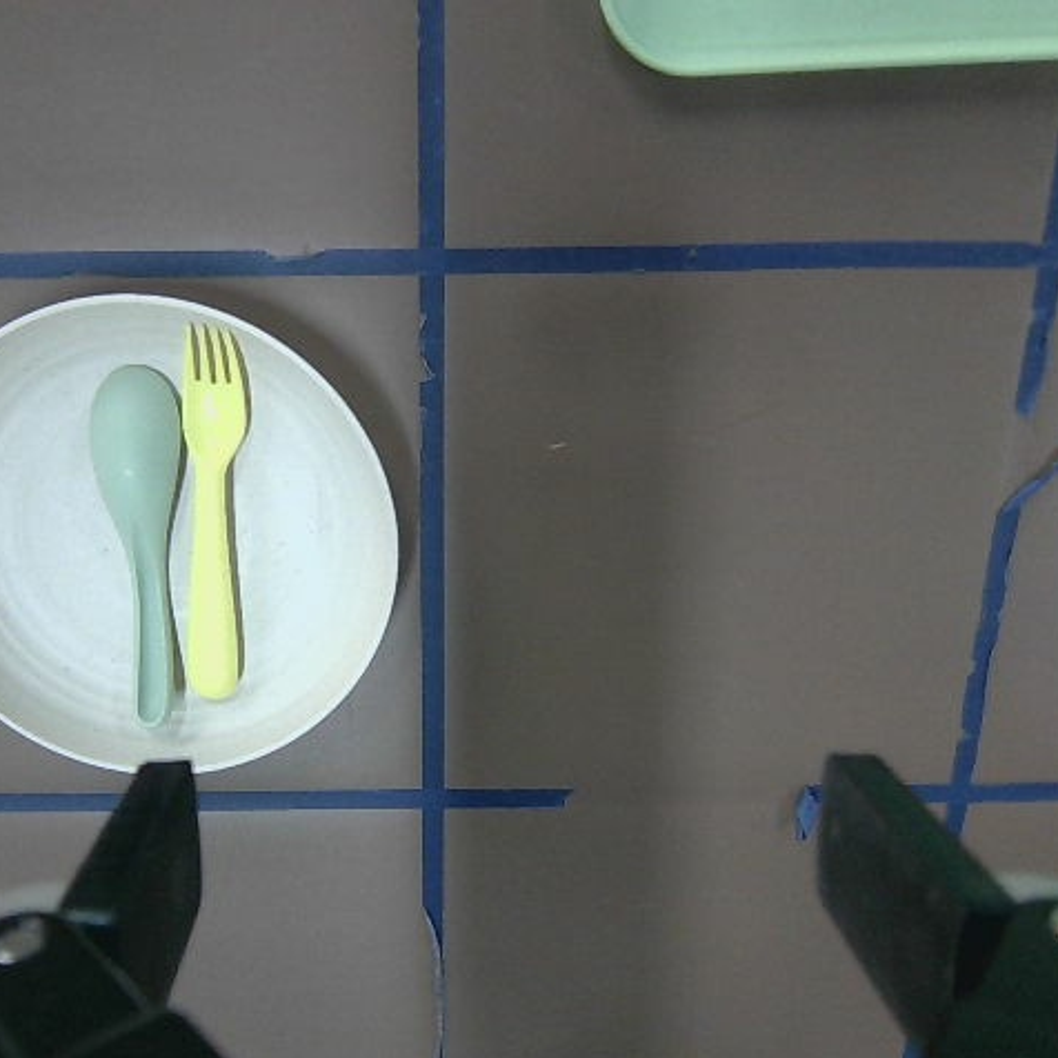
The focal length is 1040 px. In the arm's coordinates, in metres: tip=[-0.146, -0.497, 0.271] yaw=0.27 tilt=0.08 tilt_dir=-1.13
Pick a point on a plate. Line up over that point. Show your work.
Plate: pixel (5, 539)
Spot straight below the gripper: (464, 434)
Offset right in the picture ≈ -0.191 m
Offset up in the picture ≈ -0.041 m
Picture right, in the arm's axes = (cos(yaw), sin(yaw)) = (cos(0.27), sin(0.27)) = (0.964, 0.267)
Picture up, in the arm's axes = (-sin(yaw), cos(yaw)) = (-0.267, 0.964)
Move = offset right · picture right + offset up · picture up = -0.191 · (0.964, 0.267) + (-0.041) · (-0.267, 0.964) = (-0.173, -0.091) m
New position = tip + move = (-0.146, -0.497) + (-0.173, -0.091) = (-0.319, -0.588) m
Length of the move = √((-0.173)² + (-0.091)²) = 0.195 m
Lined up already (within 0.02 m)? 0.195 ≥ 0.02, so no
